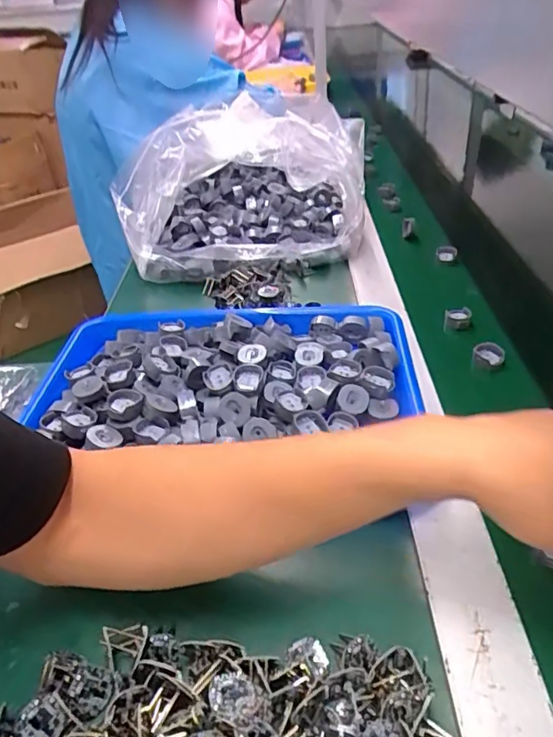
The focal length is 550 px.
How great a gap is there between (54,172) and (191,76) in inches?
54.58

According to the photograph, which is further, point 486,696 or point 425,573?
point 425,573

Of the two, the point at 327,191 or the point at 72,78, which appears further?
the point at 72,78

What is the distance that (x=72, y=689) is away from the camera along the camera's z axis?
0.295m

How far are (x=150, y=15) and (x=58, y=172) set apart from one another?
135.8 cm

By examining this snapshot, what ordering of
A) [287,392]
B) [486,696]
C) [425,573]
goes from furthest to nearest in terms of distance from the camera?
[287,392] > [425,573] > [486,696]

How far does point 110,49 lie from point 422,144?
1.470 m

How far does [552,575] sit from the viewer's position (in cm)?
35.7

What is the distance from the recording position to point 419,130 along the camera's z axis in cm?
208.4

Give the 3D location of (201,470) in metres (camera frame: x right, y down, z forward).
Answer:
(-0.043, 0.058, 0.313)

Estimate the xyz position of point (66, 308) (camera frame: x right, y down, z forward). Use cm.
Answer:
(-67.7, -19.3, 177.3)

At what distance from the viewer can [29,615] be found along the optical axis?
34.3cm

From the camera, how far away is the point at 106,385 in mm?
472

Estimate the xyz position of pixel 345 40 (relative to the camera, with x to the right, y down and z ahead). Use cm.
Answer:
(30.4, -144.0, 242.0)

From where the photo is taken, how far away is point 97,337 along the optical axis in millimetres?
551

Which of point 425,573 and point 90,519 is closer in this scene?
point 90,519

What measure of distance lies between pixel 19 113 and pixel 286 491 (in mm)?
2343

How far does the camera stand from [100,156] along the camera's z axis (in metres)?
1.107

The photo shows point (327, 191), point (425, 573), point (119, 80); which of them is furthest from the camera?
point (119, 80)

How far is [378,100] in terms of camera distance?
2.625 metres

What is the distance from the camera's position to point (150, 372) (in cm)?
48.2

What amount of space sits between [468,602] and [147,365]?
31.0 cm

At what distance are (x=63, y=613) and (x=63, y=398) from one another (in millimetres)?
190
